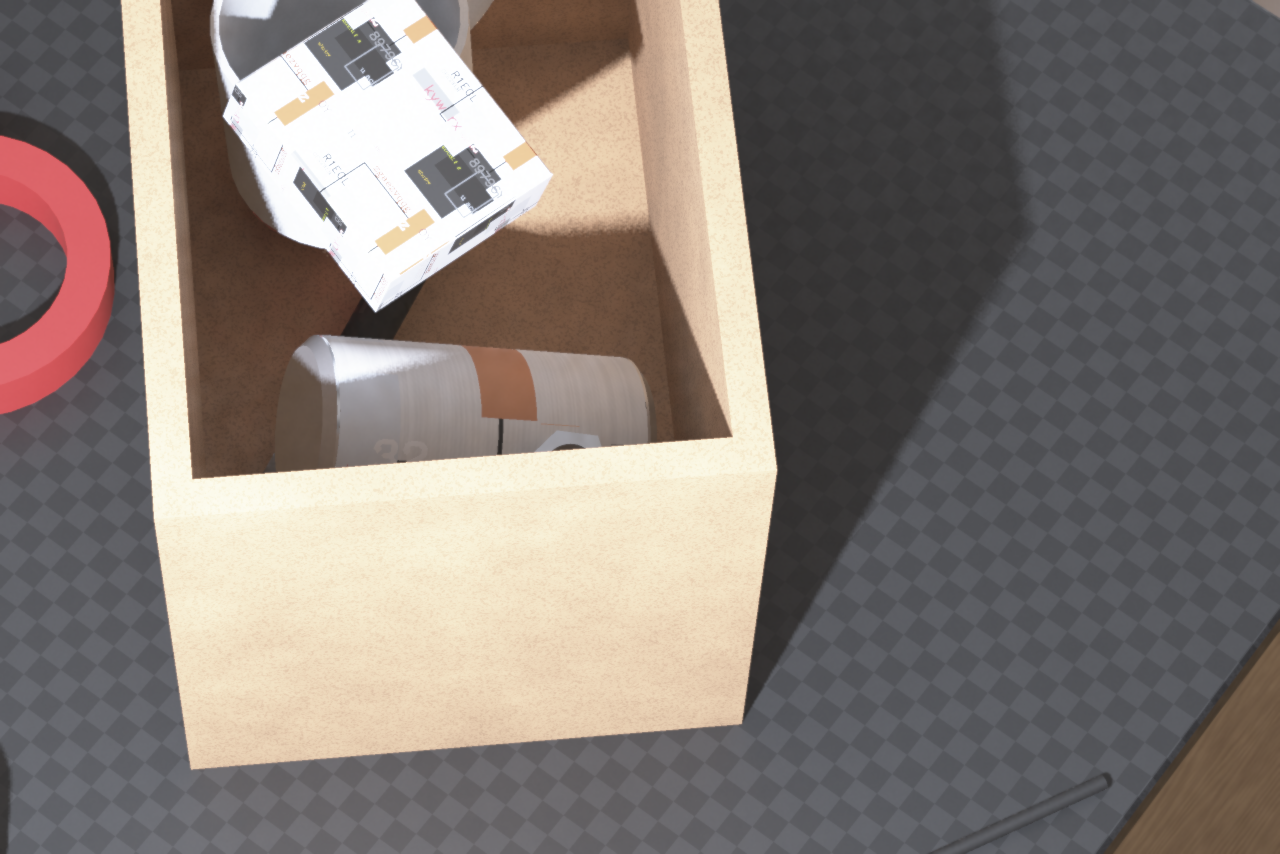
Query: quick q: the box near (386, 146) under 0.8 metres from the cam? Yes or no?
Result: No.
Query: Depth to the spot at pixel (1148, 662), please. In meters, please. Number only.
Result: 1.74
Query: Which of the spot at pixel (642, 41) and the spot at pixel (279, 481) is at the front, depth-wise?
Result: spot at pixel (279, 481)
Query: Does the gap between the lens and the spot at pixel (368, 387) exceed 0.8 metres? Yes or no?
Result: Yes.
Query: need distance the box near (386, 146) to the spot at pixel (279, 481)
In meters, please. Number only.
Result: 0.15
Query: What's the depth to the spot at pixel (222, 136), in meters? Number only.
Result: 1.82
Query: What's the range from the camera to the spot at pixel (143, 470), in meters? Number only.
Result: 1.76
